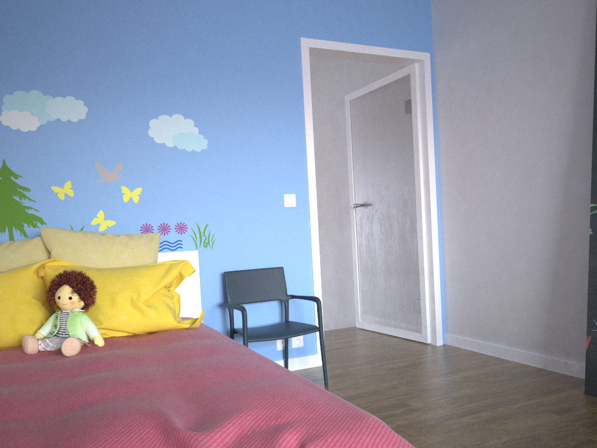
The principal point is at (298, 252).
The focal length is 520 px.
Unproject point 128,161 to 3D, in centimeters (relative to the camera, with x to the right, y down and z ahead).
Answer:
(-95, -51, 289)

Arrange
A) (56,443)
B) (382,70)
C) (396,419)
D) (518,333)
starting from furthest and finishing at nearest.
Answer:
(382,70)
(518,333)
(396,419)
(56,443)

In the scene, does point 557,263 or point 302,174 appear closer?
point 557,263

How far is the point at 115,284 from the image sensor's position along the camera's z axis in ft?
7.24

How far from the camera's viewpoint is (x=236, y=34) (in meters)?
3.14

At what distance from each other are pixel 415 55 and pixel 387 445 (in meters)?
3.21

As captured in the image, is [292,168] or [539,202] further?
[292,168]

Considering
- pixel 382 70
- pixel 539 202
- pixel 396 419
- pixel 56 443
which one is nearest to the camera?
pixel 56 443

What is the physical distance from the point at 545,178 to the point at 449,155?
32.6 inches

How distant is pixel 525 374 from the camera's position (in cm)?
296

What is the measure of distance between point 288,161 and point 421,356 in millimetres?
1575

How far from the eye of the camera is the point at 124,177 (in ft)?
9.45

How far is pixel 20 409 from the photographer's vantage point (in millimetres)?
1310

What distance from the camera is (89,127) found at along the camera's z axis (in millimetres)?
2802

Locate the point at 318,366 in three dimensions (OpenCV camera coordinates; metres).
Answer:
(0.13, 0.74, 3.38)

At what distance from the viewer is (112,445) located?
105 cm

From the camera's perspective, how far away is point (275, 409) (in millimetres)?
1217

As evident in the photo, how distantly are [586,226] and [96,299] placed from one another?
8.11 ft

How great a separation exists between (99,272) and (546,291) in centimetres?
243

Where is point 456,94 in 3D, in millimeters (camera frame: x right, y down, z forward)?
(1092, -1094, 3573)

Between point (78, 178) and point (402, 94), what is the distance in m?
2.42

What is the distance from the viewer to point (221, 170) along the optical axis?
3.11 metres

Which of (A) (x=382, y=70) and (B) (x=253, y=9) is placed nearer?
(B) (x=253, y=9)
